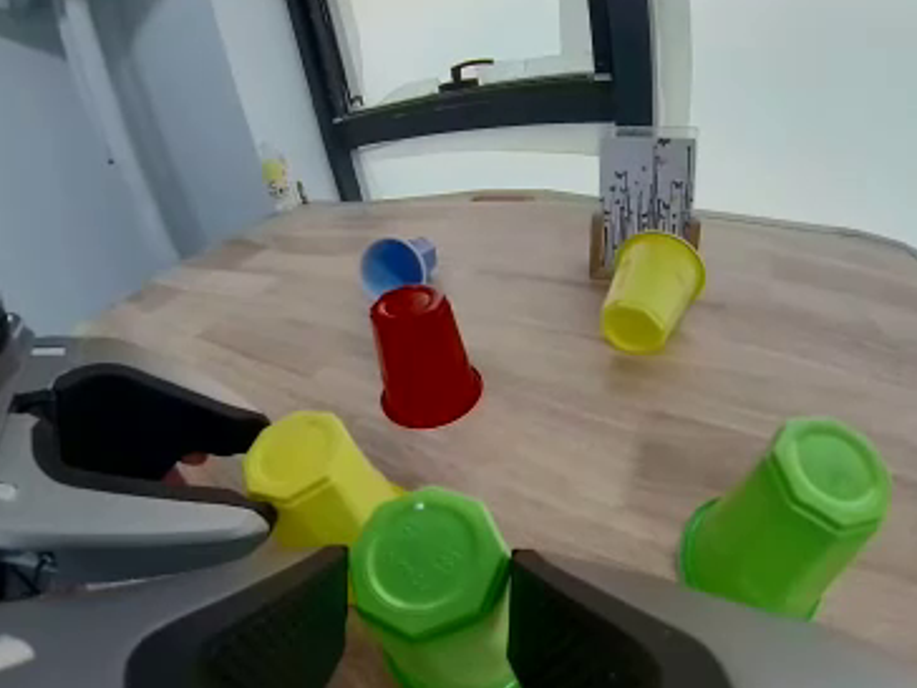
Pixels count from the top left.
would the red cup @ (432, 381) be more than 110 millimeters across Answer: Nope
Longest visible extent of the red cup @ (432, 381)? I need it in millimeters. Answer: 90 millimeters
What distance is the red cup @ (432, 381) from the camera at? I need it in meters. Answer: 0.235 meters
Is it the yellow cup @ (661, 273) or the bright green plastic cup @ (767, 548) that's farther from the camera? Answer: The yellow cup
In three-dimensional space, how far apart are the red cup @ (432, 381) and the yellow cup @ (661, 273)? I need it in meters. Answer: 0.180 meters
